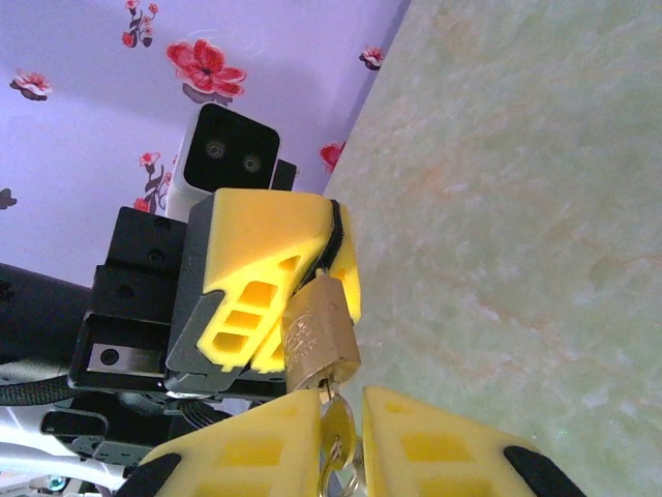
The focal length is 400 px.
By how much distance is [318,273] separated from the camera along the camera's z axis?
0.110 metres

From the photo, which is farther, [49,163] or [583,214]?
[49,163]

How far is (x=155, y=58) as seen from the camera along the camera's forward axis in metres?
0.579

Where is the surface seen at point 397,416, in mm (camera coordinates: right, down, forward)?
(11, 29, 70)

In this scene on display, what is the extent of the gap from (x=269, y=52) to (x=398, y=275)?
1.470 ft

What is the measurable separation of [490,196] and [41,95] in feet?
1.955

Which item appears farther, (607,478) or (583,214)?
(583,214)

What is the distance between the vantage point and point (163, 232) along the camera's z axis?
0.535 ft

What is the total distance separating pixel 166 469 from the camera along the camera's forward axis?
5.6 centimetres

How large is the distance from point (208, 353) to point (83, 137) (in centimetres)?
58.4

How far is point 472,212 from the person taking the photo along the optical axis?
1.053ft

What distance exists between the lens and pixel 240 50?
0.614 m

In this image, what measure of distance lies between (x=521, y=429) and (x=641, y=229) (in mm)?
124

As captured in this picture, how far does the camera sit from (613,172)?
0.230 meters

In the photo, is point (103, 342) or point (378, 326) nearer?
point (103, 342)

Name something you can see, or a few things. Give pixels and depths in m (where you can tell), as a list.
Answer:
- key [333,422]
- brass padlock [319,335]: 0.097 m

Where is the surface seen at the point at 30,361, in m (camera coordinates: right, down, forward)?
(-0.140, 0.052, 0.184)

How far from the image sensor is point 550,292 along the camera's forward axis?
23.7 cm
